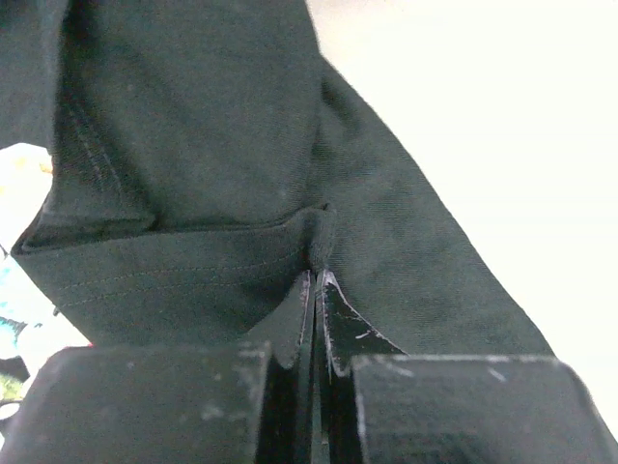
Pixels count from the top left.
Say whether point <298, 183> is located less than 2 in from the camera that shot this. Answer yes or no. No
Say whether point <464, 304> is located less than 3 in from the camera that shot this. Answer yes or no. No
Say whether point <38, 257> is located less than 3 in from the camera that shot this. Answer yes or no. No
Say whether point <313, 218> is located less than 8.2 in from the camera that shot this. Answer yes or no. Yes
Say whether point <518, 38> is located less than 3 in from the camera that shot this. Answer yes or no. No
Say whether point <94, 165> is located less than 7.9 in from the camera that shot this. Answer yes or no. Yes
